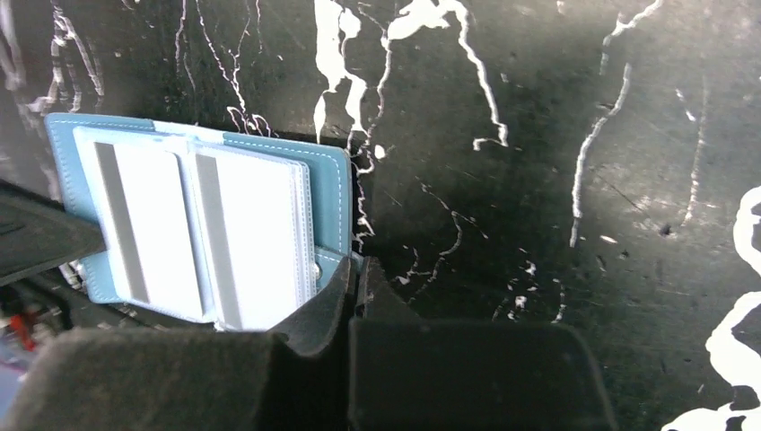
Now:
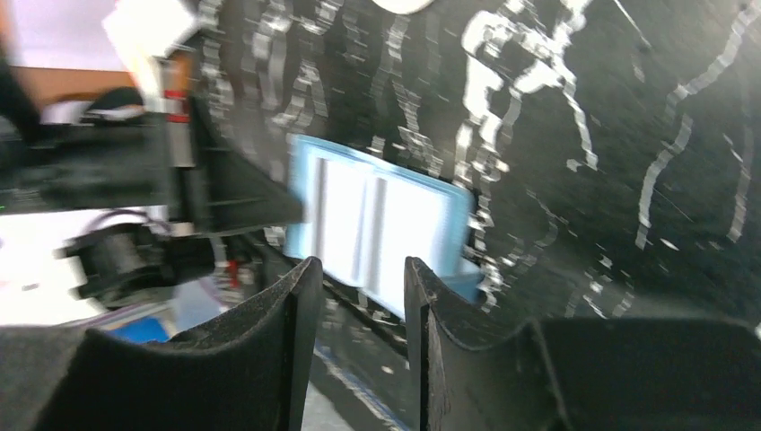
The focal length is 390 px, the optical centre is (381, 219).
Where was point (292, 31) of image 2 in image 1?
out of view
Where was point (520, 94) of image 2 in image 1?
[388, 42]
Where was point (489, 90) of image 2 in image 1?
[342, 37]
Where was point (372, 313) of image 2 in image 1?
hidden
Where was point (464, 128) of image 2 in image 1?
[314, 100]
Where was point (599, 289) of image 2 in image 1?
[522, 302]
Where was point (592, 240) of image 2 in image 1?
[513, 243]
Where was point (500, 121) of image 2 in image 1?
[366, 86]
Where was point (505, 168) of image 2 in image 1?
[380, 152]
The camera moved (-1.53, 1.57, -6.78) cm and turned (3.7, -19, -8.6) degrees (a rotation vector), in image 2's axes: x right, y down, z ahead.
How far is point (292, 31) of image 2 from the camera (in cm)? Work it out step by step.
Same point in image 1: out of view, so can't triangulate
Depth by eye ≈ 30.3 cm
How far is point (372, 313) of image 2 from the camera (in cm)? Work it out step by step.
Same point in image 1: hidden, so can't triangulate
Depth by eye ≈ 30.8 cm
